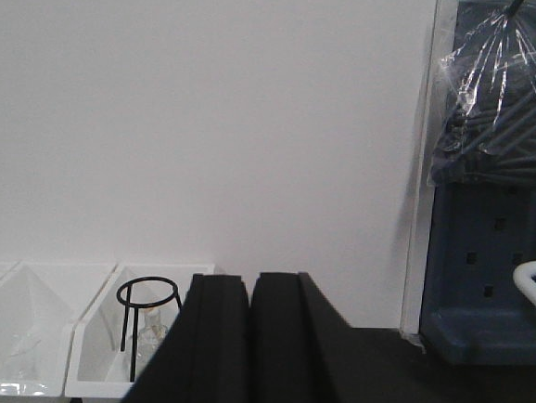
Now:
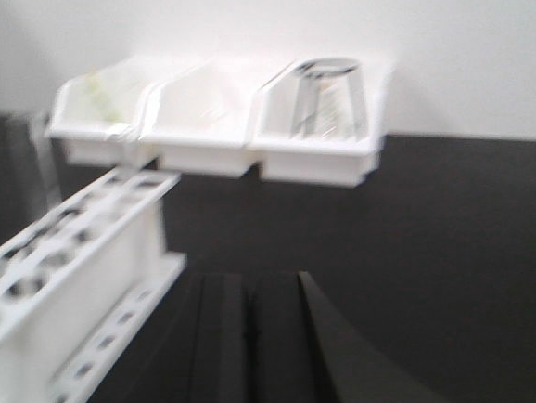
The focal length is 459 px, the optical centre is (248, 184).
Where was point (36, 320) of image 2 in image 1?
out of view
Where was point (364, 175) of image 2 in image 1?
out of view
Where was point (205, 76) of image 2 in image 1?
[18, 285]
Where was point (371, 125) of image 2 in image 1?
hidden
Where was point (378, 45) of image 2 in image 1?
[200, 248]
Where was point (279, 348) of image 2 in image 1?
on the gripper
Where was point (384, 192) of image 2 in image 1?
out of view
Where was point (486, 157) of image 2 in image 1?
hidden
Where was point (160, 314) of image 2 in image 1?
out of view
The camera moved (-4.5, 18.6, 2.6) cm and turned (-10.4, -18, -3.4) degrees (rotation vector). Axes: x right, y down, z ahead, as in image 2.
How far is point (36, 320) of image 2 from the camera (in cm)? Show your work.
In image 1: out of view, so can't triangulate
Estimated depth ~ 28.2 cm
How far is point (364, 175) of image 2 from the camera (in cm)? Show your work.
In image 1: out of view, so can't triangulate
Estimated depth ~ 61.8 cm
